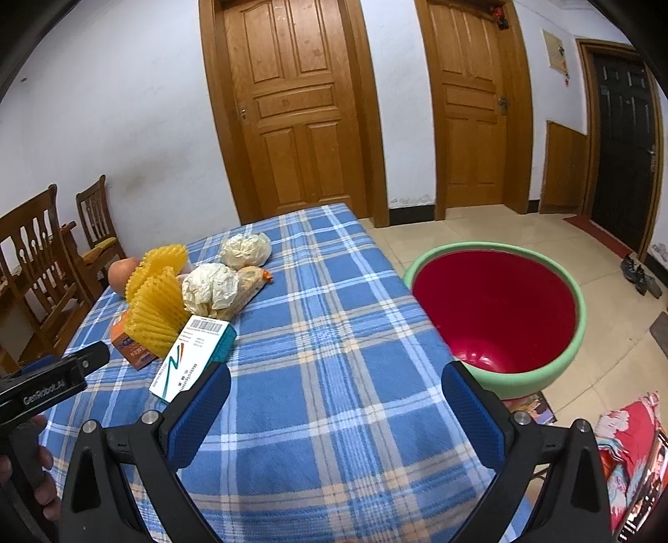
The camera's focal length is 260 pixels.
nearer the camera? the spot at [453, 295] or the spot at [494, 166] Answer: That would be the spot at [453, 295].
Depth reading at the spot at [153, 245]? Answer: I'd estimate 154.7 cm.
Depth ordering question: the spot at [497, 399] in front of the spot at [535, 180] relative to the camera? Answer: yes
From the camera, how far is the spot at [343, 447]? Answer: Somewhere near 14.0 cm.
Length of the straight line joining the spot at [153, 245] and the spot at [199, 315]? Answer: 183.1 cm
